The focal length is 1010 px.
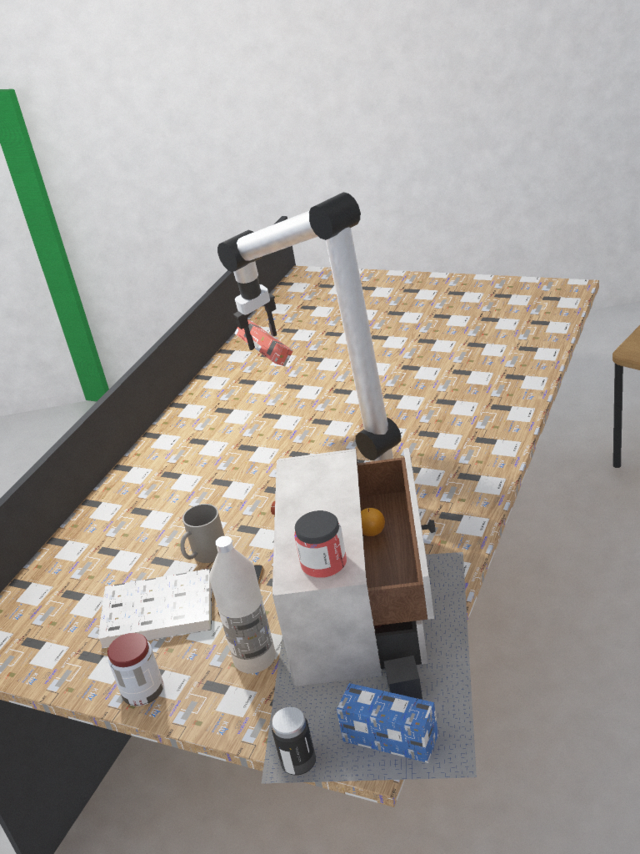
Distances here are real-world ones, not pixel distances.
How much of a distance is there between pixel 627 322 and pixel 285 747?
3.16 meters

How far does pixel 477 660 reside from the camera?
2.96 m

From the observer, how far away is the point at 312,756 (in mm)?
1797

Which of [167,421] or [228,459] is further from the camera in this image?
[167,421]

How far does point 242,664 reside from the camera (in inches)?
79.00

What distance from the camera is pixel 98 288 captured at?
167.06 inches

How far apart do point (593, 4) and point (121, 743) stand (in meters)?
3.11

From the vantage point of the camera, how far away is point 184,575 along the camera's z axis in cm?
224.6

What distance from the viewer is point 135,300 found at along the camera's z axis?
4.29 m

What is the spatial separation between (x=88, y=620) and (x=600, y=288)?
3043 mm

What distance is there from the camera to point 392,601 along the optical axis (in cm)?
186.6

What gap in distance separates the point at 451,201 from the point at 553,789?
2.46 meters

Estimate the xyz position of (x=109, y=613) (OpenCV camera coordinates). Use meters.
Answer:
(-0.455, 0.403, 2.179)

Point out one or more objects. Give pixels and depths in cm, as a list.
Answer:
- jar (320, 544): 180.8 cm
- box (267, 344): 242.5 cm

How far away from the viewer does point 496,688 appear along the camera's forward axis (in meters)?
2.86

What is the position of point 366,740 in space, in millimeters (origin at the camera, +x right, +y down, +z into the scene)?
(83, 563, 1814)

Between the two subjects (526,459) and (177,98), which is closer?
(526,459)
